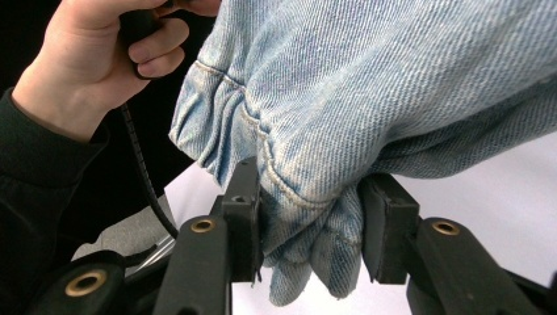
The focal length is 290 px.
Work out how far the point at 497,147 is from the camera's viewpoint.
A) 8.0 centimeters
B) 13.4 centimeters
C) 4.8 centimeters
A) 8.0 centimeters
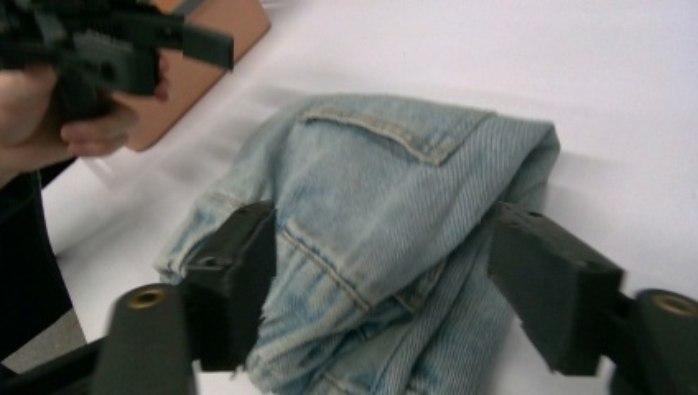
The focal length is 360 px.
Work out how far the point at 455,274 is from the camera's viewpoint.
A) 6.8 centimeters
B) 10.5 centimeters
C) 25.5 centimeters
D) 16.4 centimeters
D) 16.4 centimeters
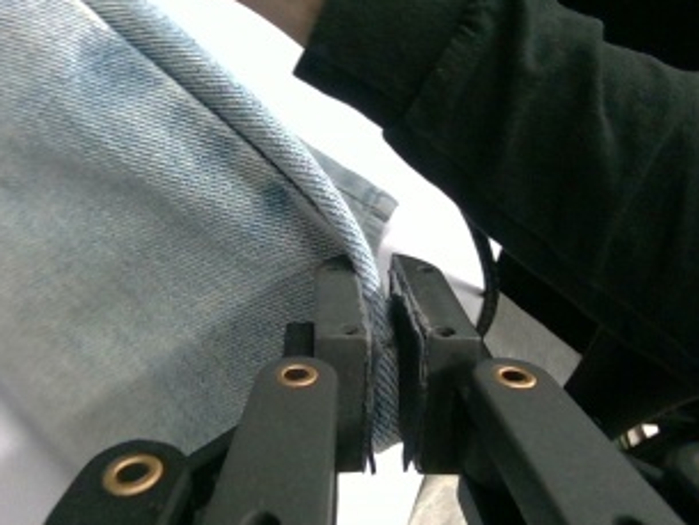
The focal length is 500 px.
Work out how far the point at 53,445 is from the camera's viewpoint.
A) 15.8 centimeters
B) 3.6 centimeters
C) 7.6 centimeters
A) 15.8 centimeters
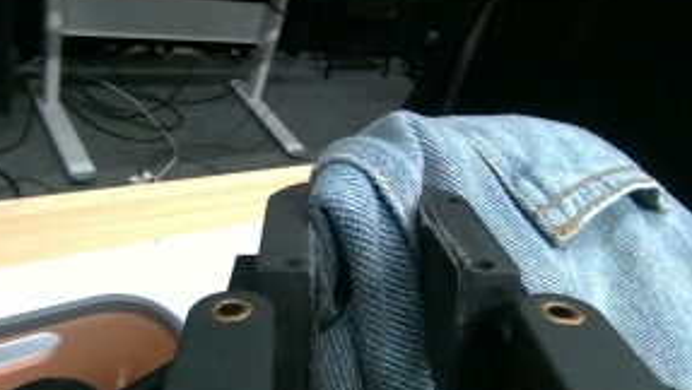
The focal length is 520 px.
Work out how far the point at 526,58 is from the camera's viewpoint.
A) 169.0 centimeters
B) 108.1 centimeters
A) 169.0 centimeters
